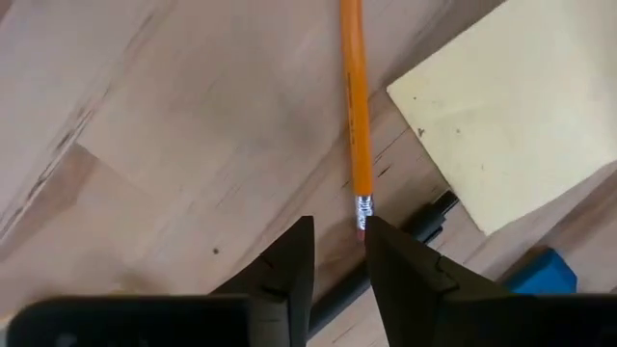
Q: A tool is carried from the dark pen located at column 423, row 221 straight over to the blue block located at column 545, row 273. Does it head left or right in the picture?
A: right
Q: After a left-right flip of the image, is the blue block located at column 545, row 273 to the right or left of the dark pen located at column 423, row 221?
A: left
